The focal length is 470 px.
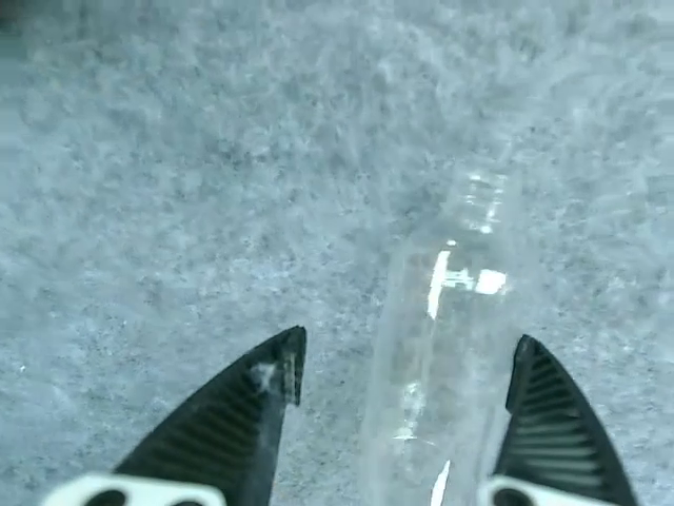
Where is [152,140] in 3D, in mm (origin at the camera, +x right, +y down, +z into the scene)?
(-55, -32, 134)

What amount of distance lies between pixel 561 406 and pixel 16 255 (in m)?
0.161

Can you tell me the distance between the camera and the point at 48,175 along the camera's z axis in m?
0.140

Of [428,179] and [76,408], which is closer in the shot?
[428,179]

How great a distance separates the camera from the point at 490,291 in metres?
0.149

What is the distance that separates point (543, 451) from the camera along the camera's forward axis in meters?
0.083

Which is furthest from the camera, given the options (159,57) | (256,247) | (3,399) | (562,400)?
(3,399)

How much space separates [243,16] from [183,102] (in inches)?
1.10

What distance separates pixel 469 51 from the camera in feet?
0.398

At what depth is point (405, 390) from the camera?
0.168 metres

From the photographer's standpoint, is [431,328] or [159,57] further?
[431,328]

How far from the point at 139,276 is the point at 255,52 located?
0.260 feet

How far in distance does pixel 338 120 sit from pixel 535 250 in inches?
2.73

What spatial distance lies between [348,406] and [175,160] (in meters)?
0.102

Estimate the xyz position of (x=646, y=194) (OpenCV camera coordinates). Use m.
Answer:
(0.083, -0.016, 0.133)

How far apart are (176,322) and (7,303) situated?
0.057 meters

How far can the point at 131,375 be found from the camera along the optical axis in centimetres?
17.1

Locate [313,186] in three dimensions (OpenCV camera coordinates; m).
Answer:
(-0.010, -0.020, 0.137)

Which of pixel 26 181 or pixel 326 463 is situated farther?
pixel 326 463

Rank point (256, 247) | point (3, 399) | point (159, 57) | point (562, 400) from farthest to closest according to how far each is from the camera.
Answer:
point (3, 399)
point (256, 247)
point (159, 57)
point (562, 400)

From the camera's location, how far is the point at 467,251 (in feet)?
0.471

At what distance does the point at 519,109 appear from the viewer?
126 millimetres

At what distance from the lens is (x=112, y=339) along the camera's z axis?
0.540ft
